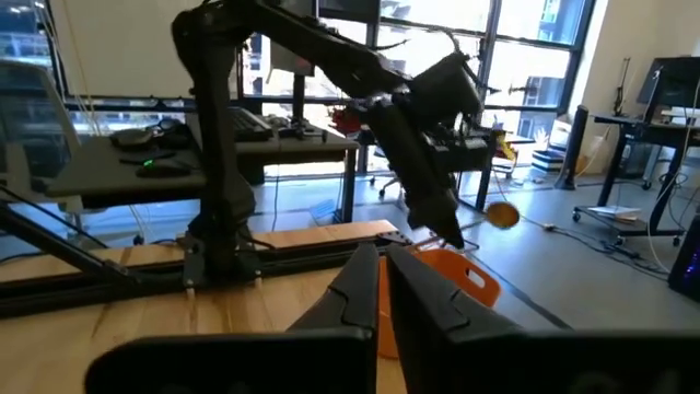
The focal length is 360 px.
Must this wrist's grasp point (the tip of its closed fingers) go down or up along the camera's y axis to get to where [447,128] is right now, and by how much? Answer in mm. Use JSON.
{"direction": "up", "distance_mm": 99}

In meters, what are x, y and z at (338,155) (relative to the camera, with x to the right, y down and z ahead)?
(-0.055, -0.122, 1.063)

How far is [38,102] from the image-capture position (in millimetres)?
1636

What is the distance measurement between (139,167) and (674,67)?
10.980ft

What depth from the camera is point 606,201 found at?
3345mm

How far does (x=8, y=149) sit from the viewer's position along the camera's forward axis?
1.640 metres

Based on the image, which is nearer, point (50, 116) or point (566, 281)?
point (50, 116)

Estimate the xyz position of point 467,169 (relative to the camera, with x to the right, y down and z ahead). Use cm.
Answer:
(13.8, -3.4, 44.1)

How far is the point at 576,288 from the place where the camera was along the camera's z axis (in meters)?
2.253

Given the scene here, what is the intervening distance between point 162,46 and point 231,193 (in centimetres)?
261.0

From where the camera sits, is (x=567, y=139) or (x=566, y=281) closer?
(x=566, y=281)

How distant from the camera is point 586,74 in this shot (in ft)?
15.006

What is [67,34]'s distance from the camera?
235.3 centimetres

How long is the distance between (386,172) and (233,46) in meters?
3.299

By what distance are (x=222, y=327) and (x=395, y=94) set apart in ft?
1.307

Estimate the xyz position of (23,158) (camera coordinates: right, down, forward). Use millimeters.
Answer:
(-1598, -185, 1680)

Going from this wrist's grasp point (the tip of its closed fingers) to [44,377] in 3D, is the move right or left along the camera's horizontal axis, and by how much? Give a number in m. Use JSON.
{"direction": "left", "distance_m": 0.373}

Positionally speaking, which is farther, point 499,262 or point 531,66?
point 531,66

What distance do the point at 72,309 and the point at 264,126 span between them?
66.1 centimetres

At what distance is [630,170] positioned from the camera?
4.349 m

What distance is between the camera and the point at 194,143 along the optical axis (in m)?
1.108

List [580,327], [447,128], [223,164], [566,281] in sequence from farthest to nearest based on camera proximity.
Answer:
[566,281] > [580,327] > [223,164] > [447,128]

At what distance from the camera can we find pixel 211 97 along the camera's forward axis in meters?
0.494

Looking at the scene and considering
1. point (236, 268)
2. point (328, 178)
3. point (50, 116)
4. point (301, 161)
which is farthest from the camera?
point (328, 178)

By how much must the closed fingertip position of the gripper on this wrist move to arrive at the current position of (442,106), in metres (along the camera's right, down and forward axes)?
(0.085, -0.119, 0.286)

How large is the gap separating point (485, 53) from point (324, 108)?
2.079m

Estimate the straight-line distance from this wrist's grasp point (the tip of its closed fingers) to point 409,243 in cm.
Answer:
65.2
